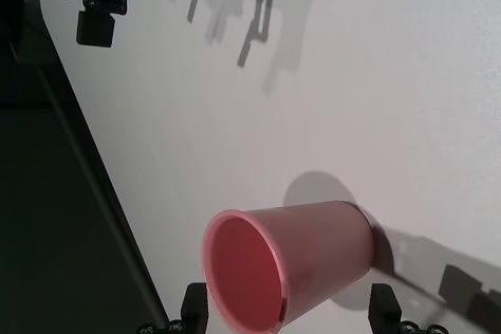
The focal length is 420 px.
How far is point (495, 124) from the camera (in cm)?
18.5
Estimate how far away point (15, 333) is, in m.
0.811
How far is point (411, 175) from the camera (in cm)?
21.9
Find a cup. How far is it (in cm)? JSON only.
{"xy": [288, 257], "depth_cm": 18.6}
